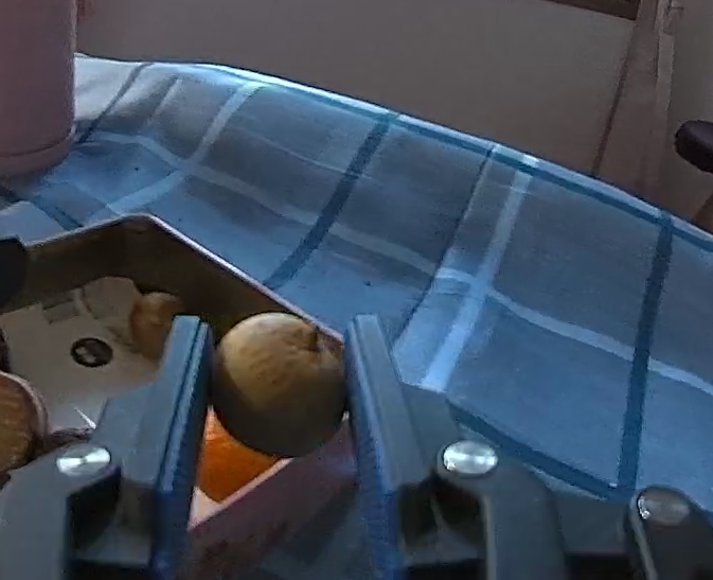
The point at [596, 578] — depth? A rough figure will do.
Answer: 0.07 metres
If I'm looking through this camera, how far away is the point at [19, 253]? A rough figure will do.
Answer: 0.13 metres
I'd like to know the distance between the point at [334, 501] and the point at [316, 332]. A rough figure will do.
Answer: 0.13 metres
